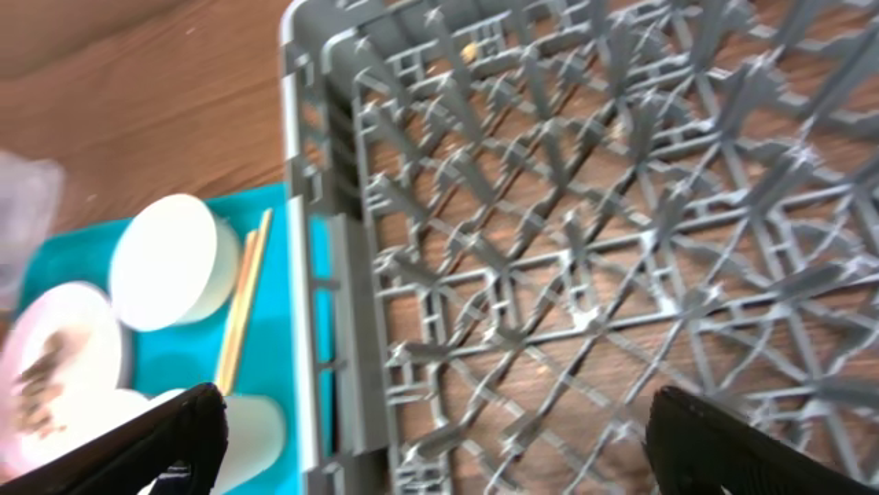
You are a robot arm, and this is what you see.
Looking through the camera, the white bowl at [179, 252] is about 39.8 centimeters away.
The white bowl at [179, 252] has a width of 11.9 centimeters.
